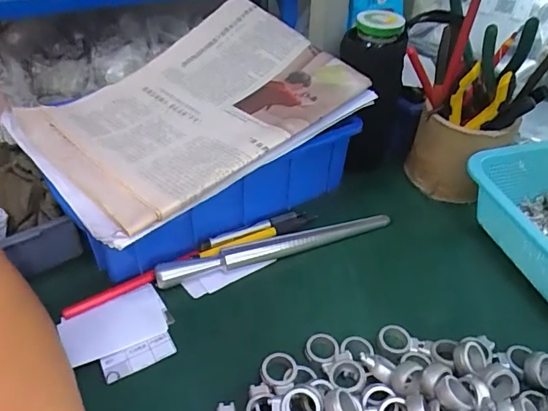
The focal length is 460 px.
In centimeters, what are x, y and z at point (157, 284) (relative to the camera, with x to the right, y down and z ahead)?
(-10.2, 6.9, 40.1)

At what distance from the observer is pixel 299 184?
0.47 meters

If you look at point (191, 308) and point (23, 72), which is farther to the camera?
point (23, 72)

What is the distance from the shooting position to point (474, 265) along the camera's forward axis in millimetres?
451

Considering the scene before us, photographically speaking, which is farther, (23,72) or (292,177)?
(23,72)

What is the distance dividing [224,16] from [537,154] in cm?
37.4

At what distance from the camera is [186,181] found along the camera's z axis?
36.4 centimetres

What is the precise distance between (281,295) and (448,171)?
0.23 metres

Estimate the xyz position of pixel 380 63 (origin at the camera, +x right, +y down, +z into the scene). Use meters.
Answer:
(0.110, -0.147, 0.474)

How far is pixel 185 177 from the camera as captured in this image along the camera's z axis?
0.37m

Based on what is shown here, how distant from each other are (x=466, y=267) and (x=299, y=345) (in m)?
0.20

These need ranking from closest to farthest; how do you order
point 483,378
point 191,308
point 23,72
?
1. point 483,378
2. point 191,308
3. point 23,72

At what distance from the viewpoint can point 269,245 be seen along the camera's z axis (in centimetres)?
42.8

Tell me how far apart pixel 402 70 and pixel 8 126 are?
400 mm

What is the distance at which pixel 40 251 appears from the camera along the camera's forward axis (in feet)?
1.28

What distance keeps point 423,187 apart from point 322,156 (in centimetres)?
13.4

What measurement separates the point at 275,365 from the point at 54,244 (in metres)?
0.22

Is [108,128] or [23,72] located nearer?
[108,128]

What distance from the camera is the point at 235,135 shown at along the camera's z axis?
1.332ft

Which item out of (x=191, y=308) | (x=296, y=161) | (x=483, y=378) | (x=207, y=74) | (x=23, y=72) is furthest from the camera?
(x=23, y=72)

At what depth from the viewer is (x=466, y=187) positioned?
0.50 m

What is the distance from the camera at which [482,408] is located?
30.1cm

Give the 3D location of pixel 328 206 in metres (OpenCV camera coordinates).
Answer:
(0.059, 0.001, 0.495)
